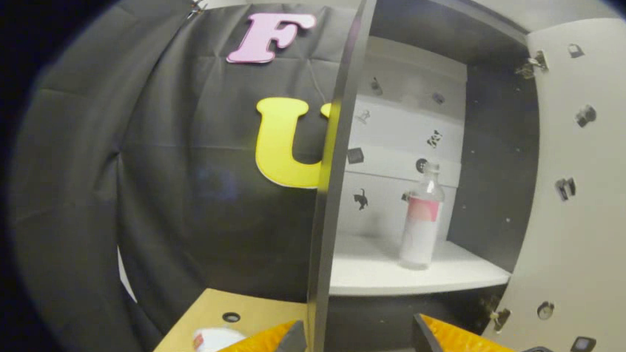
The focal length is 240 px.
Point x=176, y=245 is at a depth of 733 mm.
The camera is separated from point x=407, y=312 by 473 mm.
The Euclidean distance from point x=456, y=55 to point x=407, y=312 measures 847 mm.
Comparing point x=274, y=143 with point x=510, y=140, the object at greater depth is point x=274, y=143.
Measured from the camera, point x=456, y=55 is 527 mm away.
